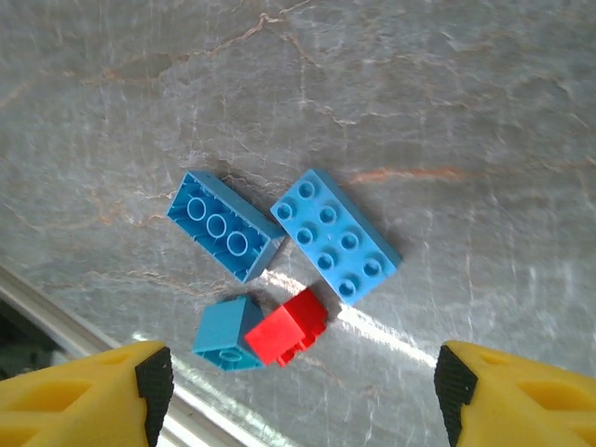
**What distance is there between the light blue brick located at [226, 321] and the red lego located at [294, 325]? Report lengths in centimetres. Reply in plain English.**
Between the light blue brick located at [226, 321] and the red lego located at [294, 325], the distance is 4.8 centimetres.

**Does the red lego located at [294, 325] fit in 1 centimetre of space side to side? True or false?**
False.

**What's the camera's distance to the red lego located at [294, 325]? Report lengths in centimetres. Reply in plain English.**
The distance between the lens and the red lego located at [294, 325] is 17.5 centimetres.

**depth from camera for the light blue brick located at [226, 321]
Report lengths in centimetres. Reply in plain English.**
Relative to the camera, the light blue brick located at [226, 321] sits at a depth of 20.4 centimetres.

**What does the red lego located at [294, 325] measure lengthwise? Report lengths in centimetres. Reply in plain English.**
At its longest, the red lego located at [294, 325] measures roughly 4.2 centimetres.

